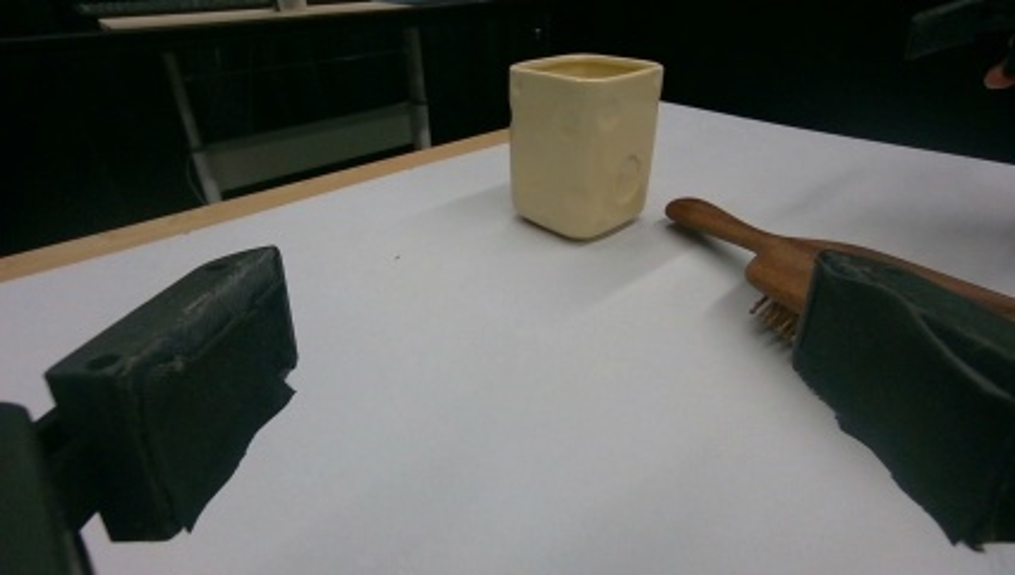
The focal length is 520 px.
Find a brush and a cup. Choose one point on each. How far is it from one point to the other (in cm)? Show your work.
Brush: pixel (781, 267), depth ≈ 25.5 cm
Cup: pixel (582, 94), depth ≈ 30.6 cm
Offset across the image ≈ 13.8 cm
Depth offset = 30.6 − 25.5 = 5.1 cm
Total distance = √(offset across the image² + depth offset²) = √(13.8² + 5.1²) = 14.7 cm
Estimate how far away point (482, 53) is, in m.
2.129
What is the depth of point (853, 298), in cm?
7.5
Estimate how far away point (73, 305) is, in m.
0.303
